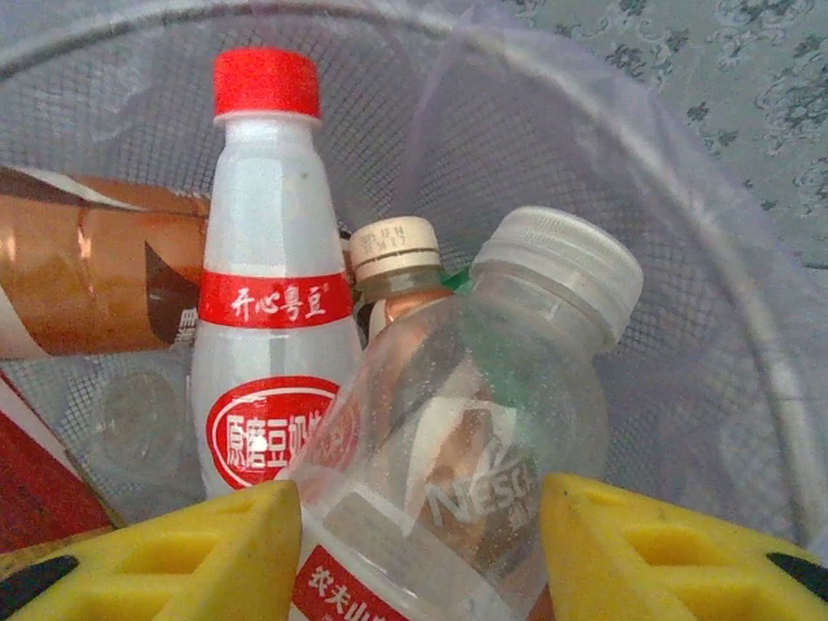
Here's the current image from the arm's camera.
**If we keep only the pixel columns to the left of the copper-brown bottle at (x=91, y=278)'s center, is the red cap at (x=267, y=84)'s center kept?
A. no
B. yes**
A

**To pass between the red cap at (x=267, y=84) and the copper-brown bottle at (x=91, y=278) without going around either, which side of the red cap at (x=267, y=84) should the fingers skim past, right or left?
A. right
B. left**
B

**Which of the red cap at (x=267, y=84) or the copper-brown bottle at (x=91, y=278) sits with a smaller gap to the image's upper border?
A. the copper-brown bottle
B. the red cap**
B

